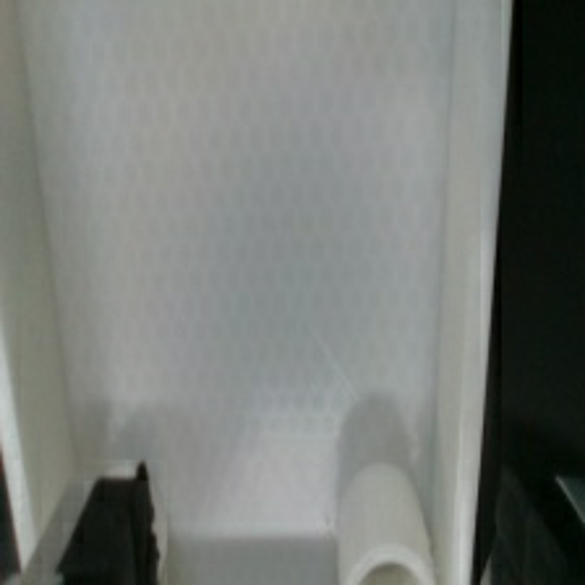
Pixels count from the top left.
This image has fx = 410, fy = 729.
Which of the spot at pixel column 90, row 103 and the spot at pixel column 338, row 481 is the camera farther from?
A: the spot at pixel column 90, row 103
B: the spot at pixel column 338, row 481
B
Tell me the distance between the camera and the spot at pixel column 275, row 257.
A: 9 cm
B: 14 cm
B
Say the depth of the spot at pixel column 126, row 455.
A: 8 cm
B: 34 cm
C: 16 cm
C
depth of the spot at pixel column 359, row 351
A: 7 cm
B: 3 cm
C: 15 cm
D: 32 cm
C
